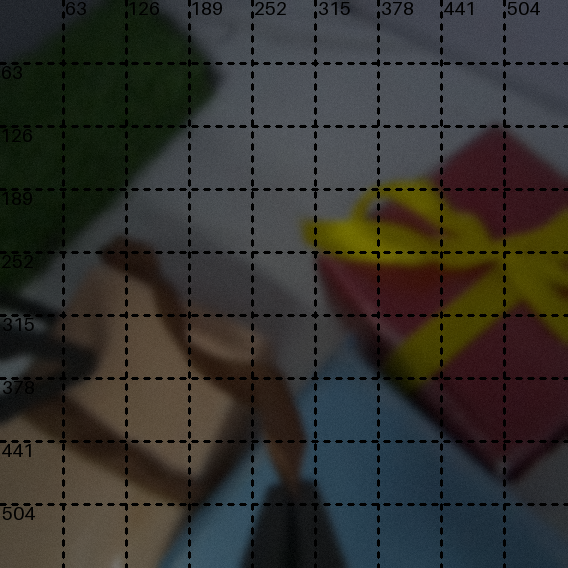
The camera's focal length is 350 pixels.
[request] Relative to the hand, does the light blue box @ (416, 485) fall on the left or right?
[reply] right
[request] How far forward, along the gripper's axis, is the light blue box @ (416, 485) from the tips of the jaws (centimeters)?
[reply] 3.8 cm
